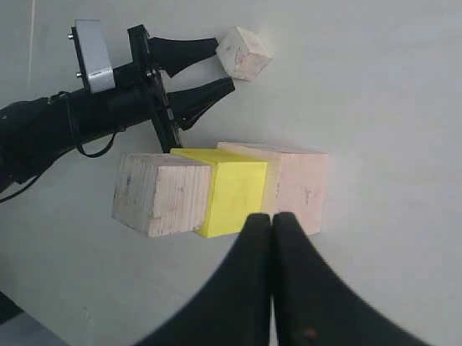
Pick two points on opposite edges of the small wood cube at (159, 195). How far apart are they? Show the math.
True size ≈ 7.1 cm
Endpoints: (115, 188), (207, 203)
Apparent size = √((207 − 115)² + (203 − 188)²) = 93 px
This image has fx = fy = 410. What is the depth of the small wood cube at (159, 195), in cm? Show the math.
Distance = focal length × true size ÷ apparent size = 410 × 7.1 ÷ 93 = 31.3 cm
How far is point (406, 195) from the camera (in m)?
0.37
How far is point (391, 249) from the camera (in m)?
0.38
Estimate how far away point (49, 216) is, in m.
0.79
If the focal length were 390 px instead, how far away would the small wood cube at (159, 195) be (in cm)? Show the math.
Distance = focal length × true size ÷ apparent size = 390 × 7.1 ÷ 93 = 29.8 cm
